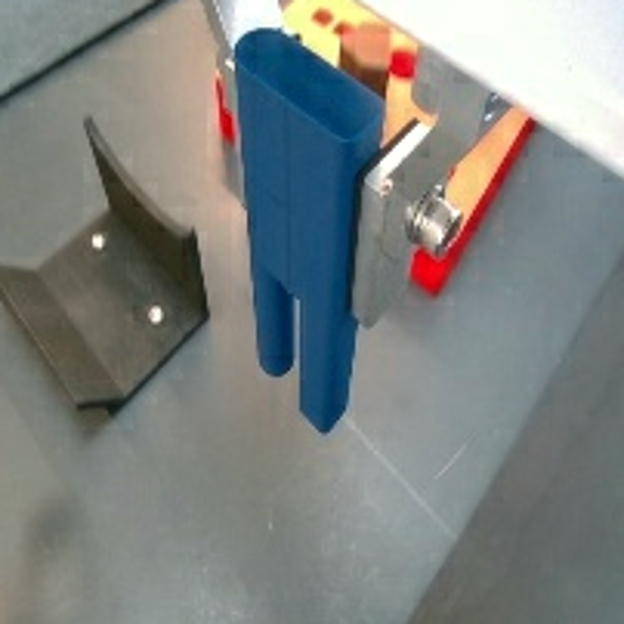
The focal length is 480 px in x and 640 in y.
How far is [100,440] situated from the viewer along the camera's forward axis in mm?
320

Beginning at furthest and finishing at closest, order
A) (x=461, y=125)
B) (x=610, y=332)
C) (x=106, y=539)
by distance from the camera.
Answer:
(x=610, y=332) → (x=106, y=539) → (x=461, y=125)

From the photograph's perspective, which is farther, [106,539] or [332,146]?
[106,539]

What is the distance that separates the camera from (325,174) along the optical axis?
4.15 inches

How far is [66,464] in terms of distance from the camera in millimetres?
311

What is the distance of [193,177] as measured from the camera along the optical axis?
16.89 inches

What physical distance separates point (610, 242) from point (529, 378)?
0.139 m

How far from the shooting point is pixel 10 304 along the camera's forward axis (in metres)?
0.319

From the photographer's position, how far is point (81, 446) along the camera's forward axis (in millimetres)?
317

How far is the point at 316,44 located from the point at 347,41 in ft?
0.296

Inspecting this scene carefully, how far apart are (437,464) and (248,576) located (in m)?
0.135

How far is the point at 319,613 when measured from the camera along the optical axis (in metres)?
0.281

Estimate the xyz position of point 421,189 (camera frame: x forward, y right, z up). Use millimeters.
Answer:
(103, 23, 19)

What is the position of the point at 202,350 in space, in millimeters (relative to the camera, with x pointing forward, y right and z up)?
(353, -81, -21)

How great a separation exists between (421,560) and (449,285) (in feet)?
0.547

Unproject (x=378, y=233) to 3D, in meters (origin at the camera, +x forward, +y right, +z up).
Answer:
(0.107, 0.014, 0.013)

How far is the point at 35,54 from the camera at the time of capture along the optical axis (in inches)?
18.60

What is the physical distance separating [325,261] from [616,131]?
0.218 feet

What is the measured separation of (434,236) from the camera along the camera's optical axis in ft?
0.341

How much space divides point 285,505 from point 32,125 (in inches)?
14.38

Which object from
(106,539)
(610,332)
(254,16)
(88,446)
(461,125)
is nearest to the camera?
(461,125)

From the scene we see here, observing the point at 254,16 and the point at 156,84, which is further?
the point at 156,84

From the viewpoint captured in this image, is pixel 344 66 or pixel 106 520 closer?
pixel 106 520
